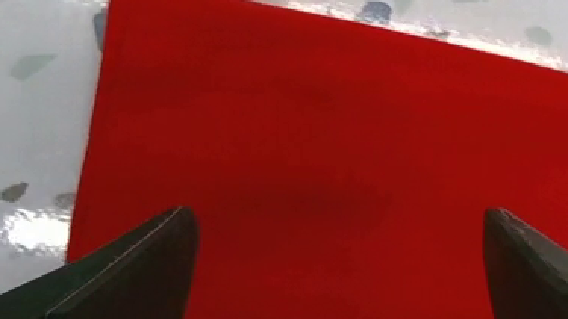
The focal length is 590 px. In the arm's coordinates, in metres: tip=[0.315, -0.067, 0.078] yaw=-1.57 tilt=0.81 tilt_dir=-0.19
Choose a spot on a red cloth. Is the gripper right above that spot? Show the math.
Red cloth: pixel (338, 151)
Spot straight below the gripper: (308, 182)
Gap right in the picture ≈ 0.010 m
Gap up in the picture ≈ 0.010 m
Picture right, in the arm's axes = (cos(yaw), sin(yaw)) = (cos(-1.57), sin(-1.57)) = (0.001, -1.000)
Picture up, in the arm's axes = (-sin(yaw), cos(yaw)) = (1.000, 0.001)
Move = gap right × picture right + gap up × picture up = 0.010 × (0.001, -1.000) + 0.010 × (1.000, 0.001) = (0.010, -0.010) m
Goal = tip + move = (0.315, -0.067) + (0.010, -0.010) = (0.325, -0.077) m
Length of the move = √(0.010² + (-0.010)²) = 0.014 m
Lined up (within 0.02 m)? 0.014 < 0.02, so yes
